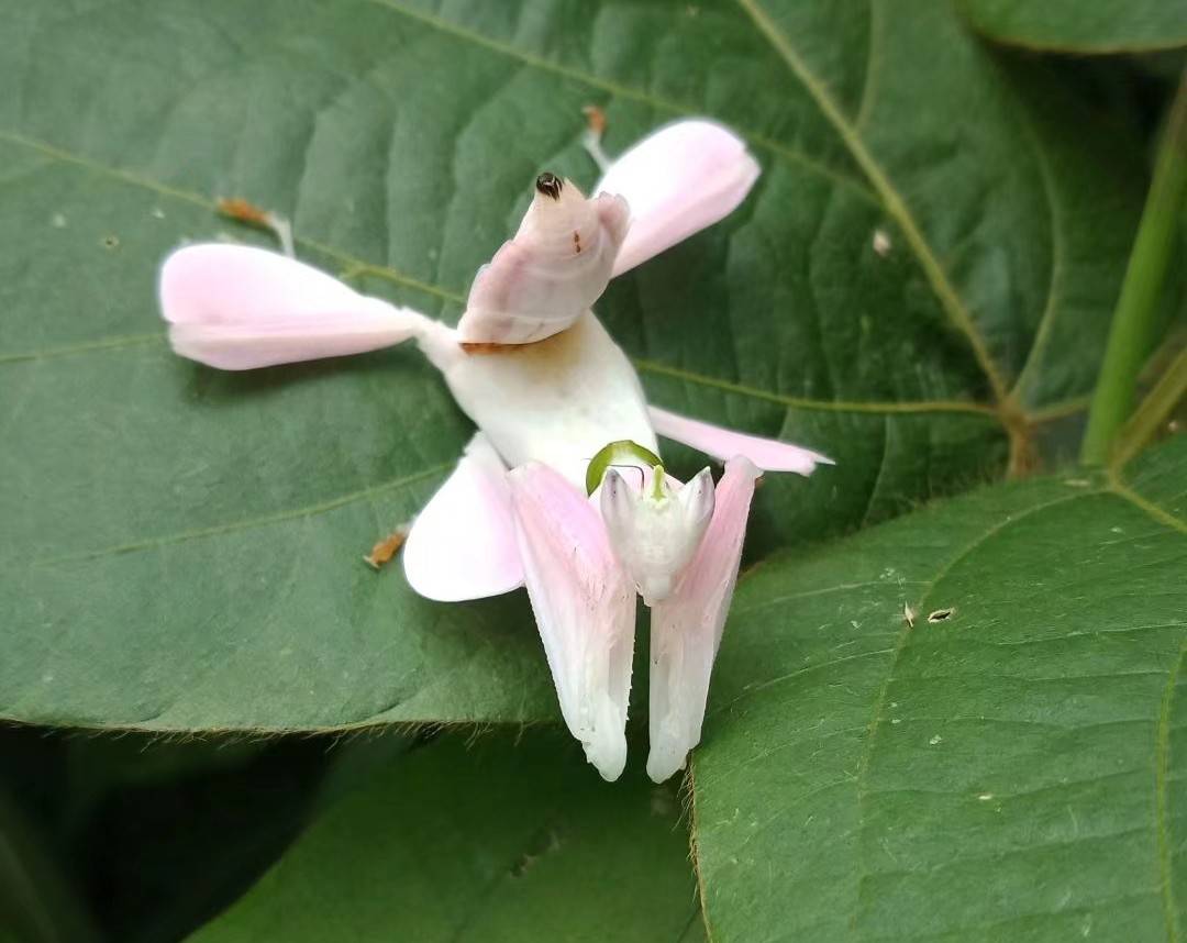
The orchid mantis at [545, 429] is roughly 33 millimeters across.
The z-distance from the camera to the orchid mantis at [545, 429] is 103 millimeters.
